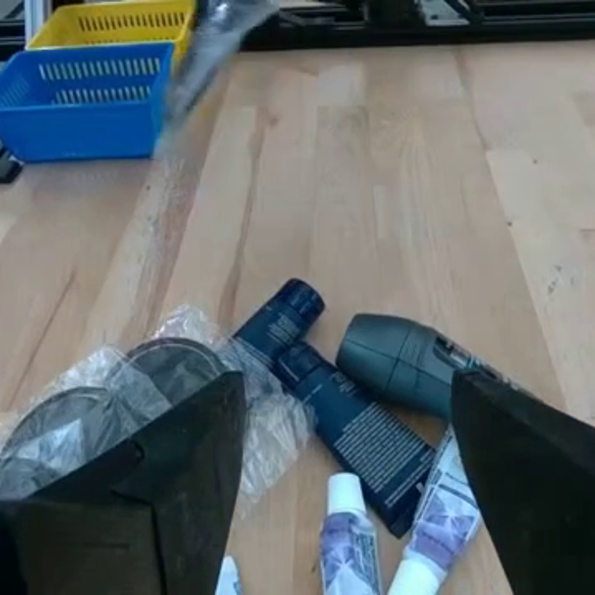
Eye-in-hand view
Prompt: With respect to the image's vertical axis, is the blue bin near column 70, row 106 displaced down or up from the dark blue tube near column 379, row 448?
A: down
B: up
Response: B

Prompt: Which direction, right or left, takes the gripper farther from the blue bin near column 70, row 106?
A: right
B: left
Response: A

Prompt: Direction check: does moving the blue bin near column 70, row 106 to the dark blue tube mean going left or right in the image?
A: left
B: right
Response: B

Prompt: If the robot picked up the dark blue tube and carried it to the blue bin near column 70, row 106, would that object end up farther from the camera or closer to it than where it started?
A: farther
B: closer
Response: A

